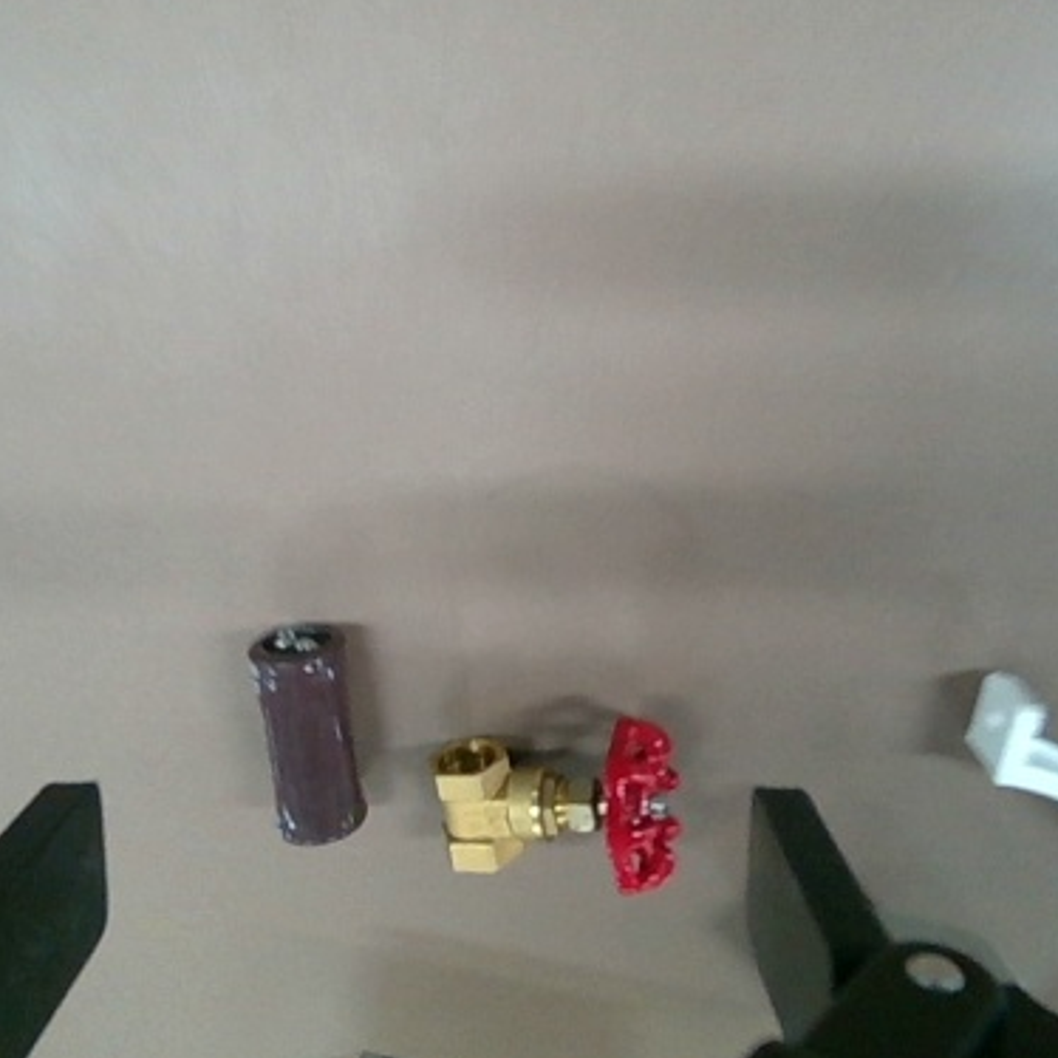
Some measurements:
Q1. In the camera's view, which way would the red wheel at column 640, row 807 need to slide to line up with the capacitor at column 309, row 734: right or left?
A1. Left

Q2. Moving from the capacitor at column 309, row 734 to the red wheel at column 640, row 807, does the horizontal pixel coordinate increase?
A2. Yes

